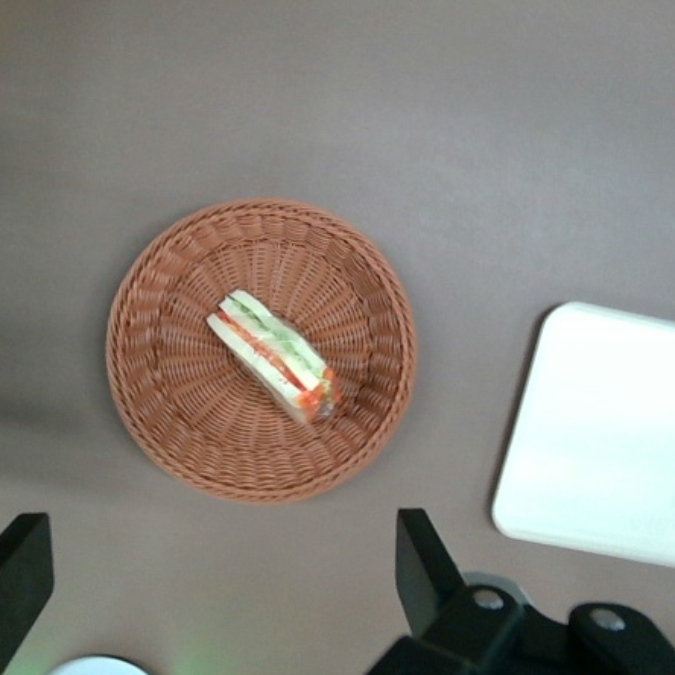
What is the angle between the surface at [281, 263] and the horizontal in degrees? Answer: 2
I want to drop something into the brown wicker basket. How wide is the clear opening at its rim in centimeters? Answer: 27.5
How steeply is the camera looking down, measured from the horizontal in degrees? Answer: 78
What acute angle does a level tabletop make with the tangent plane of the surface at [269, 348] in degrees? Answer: 49
